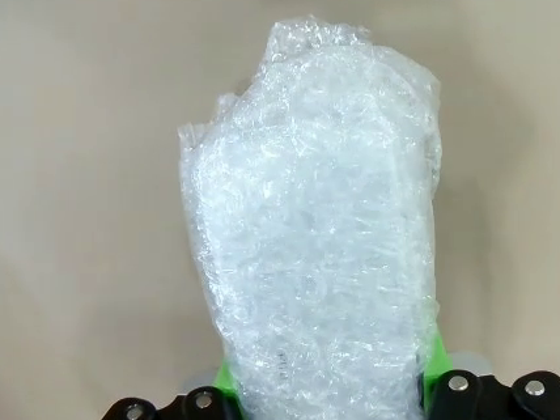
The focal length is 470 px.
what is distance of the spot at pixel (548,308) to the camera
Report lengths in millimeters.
It's roughly 211 mm from the lens.
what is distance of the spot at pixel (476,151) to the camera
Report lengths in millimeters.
It's roughly 195 mm from the lens.
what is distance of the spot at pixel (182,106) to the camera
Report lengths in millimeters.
It's roughly 206 mm from the lens.
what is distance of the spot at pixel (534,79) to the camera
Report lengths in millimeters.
It's roughly 182 mm from the lens.
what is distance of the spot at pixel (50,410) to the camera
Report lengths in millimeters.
It's roughly 275 mm from the lens.
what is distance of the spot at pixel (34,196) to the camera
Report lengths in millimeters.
It's roughly 230 mm from the lens.
